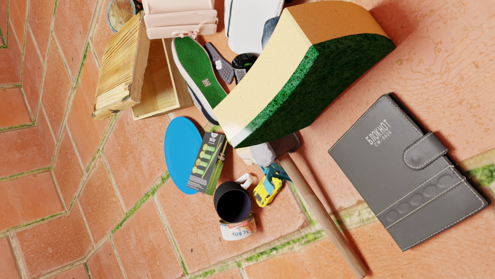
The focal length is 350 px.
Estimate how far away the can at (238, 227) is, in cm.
86.0
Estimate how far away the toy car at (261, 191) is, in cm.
79.4
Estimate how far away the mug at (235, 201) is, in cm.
84.9
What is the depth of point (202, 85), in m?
0.81
